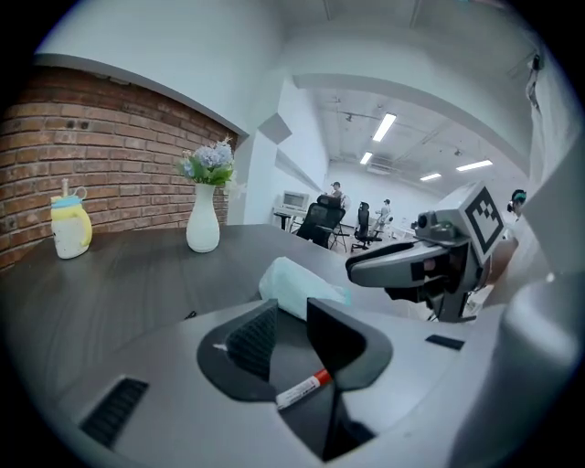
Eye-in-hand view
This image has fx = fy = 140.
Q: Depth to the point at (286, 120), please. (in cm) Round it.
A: It's roughly 105cm from the lens.
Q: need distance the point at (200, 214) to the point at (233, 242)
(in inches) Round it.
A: Best guess: 7in.
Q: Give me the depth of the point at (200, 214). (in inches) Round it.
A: Maybe 14in.
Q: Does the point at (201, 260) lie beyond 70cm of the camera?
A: No
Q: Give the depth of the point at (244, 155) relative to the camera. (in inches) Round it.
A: About 41in.
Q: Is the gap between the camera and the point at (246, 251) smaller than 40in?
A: Yes
